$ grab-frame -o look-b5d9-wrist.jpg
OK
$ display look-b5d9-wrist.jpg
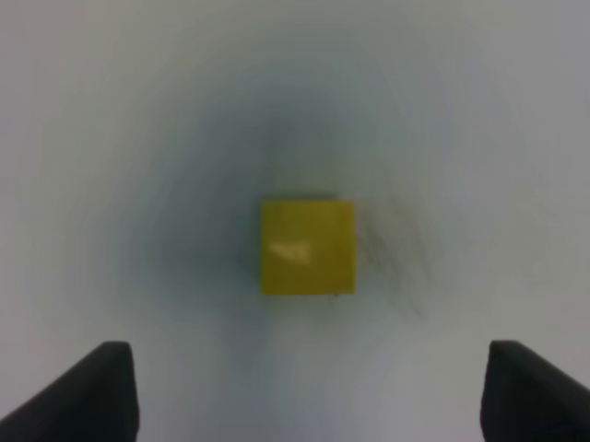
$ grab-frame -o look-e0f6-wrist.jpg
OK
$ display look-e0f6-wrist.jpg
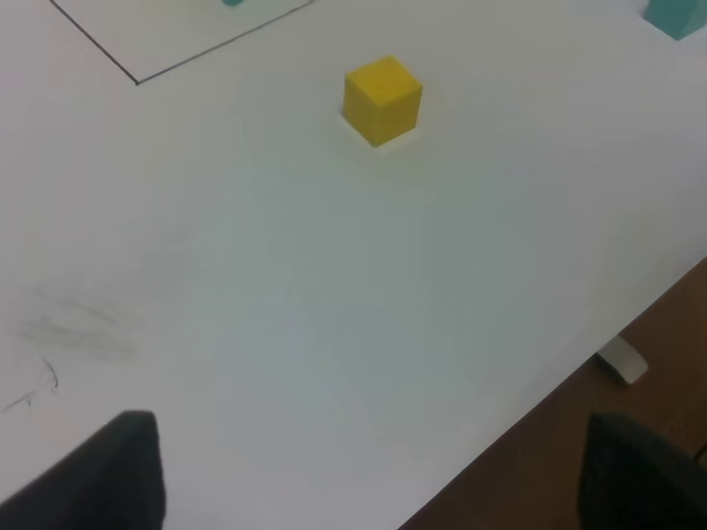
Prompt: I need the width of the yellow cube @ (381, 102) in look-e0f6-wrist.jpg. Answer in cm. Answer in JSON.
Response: {"value_cm": 5.9}

